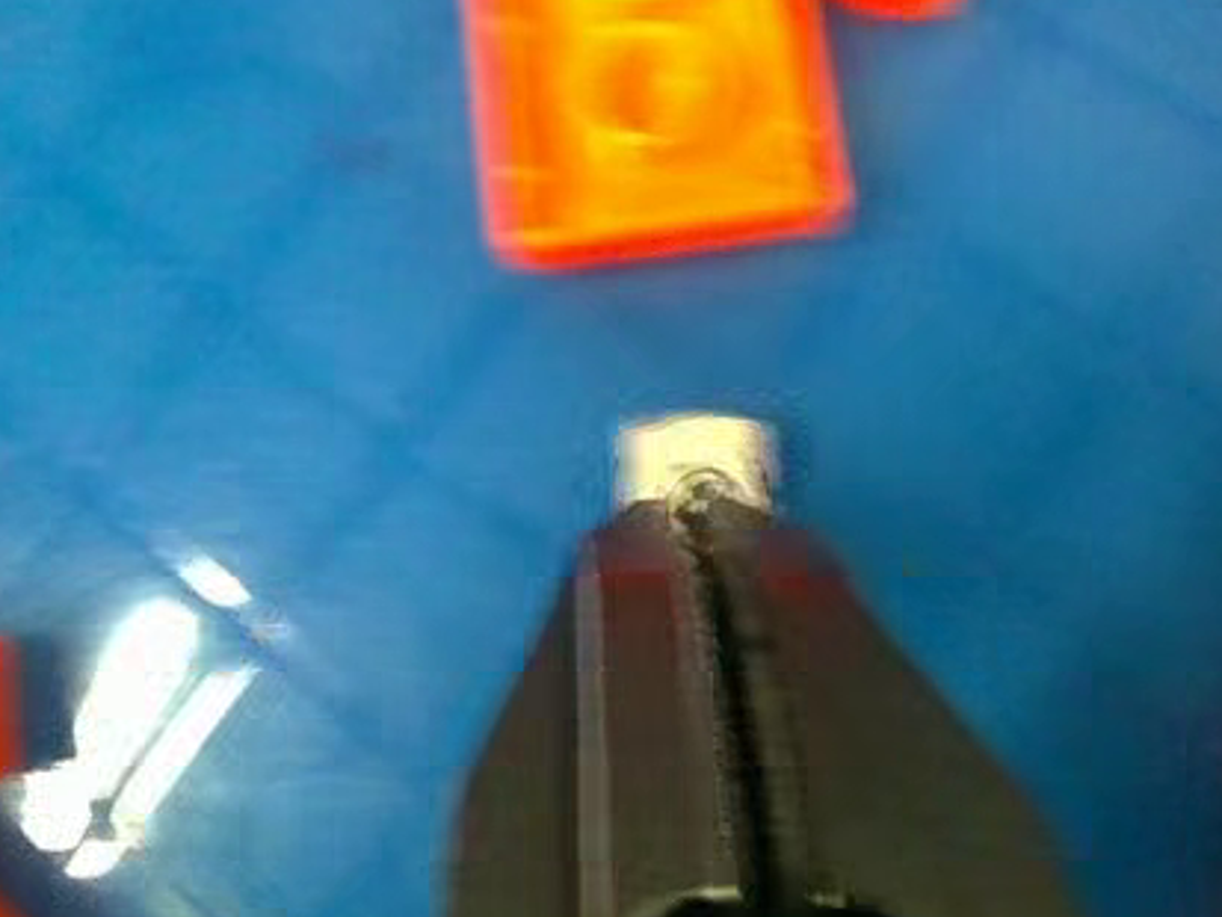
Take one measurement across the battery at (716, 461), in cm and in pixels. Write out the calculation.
Actual span ≈ 1.7 cm
Edge pixels: (616, 461), (779, 461)
Span in pixels = 779 - 616 = 163 px
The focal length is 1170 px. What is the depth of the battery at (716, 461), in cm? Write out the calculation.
Distance from the camera = focal length × actual span / span in pixels = 1170 × 1.7 / 163 = 12.2 cm
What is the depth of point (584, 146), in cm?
12.2
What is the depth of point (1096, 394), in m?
0.121
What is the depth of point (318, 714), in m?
0.126
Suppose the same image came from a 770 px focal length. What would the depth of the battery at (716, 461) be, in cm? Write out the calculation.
Distance from the camera = focal length × actual span / span in pixels = 770 × 1.7 / 163 = 8.0 cm
